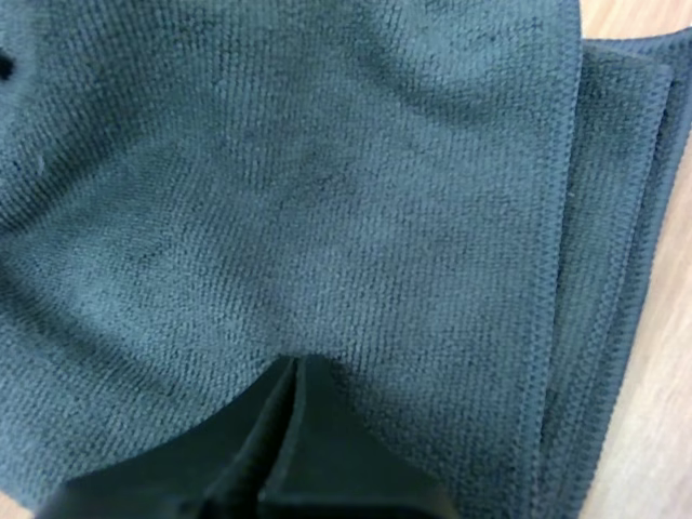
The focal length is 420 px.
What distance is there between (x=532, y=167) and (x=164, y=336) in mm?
110

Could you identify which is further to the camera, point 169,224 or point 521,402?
point 169,224

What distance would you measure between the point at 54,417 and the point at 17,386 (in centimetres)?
1.4

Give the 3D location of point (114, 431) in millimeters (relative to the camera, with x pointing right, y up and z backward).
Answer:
(-62, -45, -110)

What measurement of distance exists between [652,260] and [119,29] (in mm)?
157

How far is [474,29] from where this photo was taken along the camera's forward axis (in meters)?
0.115

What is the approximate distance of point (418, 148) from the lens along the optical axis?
118 millimetres

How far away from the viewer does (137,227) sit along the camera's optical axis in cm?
12.5

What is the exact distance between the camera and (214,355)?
0.374 feet

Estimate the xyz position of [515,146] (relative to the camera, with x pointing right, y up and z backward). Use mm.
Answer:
(45, 31, -113)

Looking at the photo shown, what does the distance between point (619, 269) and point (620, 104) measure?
0.045 meters

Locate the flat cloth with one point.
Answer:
(324, 183)

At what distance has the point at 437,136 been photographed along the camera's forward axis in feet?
0.387

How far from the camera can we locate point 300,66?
124 mm

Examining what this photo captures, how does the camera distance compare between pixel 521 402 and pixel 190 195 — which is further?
pixel 190 195

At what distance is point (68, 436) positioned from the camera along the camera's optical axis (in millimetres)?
110

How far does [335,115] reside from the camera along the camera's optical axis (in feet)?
0.404
